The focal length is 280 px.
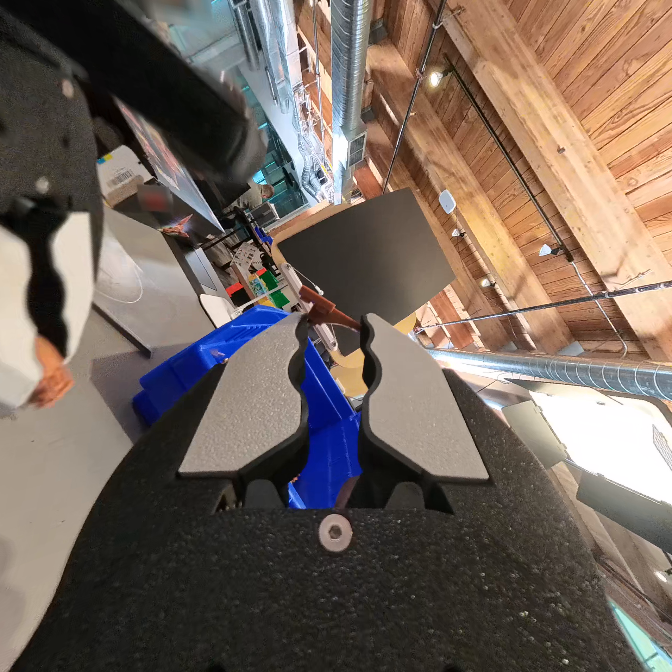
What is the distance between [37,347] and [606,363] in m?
3.080

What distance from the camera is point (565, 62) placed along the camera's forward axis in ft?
6.720

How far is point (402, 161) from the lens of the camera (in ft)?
15.296

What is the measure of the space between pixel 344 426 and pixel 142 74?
0.454 meters

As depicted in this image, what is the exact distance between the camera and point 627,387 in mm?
2040

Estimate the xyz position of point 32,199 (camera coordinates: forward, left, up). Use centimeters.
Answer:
(12.8, 13.8, 6.2)

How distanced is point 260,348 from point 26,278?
4.32 inches

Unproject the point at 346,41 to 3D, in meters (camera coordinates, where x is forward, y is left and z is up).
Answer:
(2.809, -0.097, 2.909)

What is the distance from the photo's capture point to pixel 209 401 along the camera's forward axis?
0.080 m

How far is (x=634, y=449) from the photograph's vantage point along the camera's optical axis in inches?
19.35

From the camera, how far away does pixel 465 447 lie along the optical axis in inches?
2.75

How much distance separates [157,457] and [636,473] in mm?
771

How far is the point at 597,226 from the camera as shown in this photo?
7.050 feet

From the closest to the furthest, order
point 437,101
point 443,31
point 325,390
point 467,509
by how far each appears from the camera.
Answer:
1. point 467,509
2. point 325,390
3. point 443,31
4. point 437,101

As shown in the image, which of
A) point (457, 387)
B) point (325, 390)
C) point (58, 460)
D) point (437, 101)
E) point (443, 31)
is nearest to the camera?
point (457, 387)

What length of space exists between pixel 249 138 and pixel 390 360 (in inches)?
3.66

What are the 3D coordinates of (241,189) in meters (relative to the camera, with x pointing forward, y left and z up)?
(3.507, 1.182, 1.802)

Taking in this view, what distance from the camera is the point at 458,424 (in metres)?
0.076

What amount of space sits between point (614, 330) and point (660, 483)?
3.212 meters

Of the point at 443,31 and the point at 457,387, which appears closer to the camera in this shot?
the point at 457,387

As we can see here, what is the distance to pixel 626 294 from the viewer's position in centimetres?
198.4

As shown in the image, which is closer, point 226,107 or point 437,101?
point 226,107

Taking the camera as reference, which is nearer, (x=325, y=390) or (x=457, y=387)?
(x=457, y=387)
